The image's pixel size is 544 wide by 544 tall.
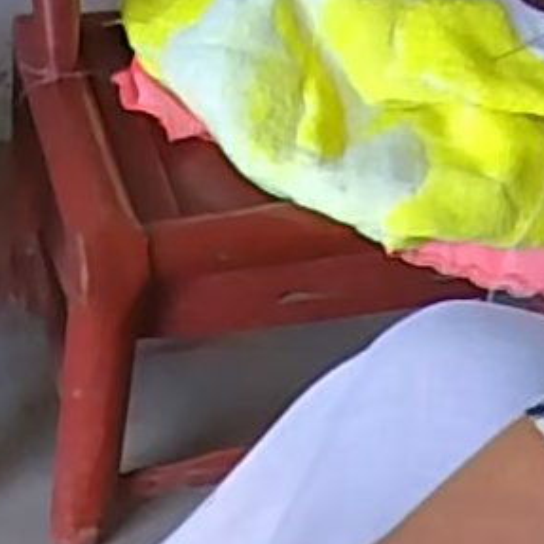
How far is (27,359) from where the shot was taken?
2.978ft

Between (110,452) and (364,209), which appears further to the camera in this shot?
(110,452)

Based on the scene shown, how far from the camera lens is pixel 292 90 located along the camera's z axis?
2.303 ft

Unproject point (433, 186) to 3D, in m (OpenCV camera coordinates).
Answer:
(0.091, -0.049, 0.654)

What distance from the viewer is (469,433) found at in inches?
15.27

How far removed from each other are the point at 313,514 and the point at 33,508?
0.47 m

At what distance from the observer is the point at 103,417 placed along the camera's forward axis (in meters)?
0.72

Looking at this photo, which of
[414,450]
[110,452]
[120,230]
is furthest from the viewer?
[110,452]

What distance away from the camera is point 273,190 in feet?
2.25

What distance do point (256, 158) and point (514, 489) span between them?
40.9 cm

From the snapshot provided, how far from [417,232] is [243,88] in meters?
0.14

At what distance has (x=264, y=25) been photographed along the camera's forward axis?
2.275 feet

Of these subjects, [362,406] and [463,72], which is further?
[463,72]

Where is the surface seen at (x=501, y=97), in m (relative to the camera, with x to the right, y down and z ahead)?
(0.133, -0.102, 0.674)

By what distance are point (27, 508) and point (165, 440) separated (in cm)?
12.7

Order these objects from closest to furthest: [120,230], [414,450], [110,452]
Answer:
[414,450] < [120,230] < [110,452]

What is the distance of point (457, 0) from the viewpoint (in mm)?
688

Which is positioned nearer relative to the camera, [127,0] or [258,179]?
[258,179]

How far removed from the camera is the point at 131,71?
74.4 cm

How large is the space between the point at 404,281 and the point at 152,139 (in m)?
0.18

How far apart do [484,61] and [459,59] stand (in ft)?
0.05

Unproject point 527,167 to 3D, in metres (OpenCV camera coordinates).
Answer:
(0.147, -0.060, 0.670)

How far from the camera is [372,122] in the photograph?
70.0 centimetres
